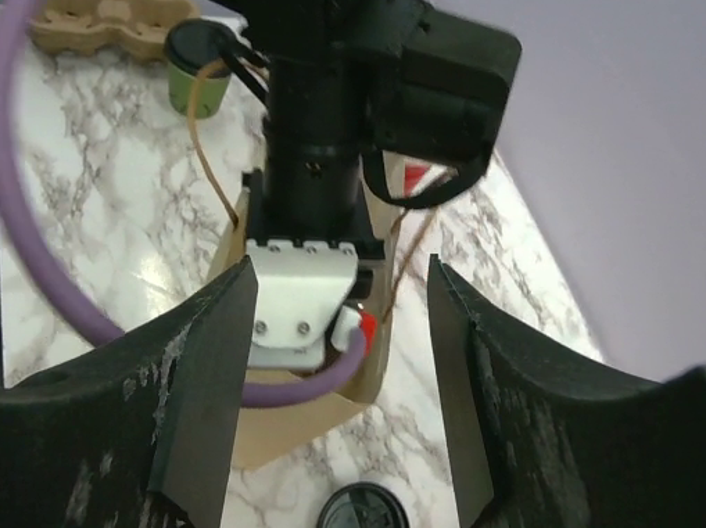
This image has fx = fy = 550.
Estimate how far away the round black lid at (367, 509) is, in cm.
54.3
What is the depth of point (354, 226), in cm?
32.2
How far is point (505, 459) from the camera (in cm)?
7.3
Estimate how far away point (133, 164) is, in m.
0.657
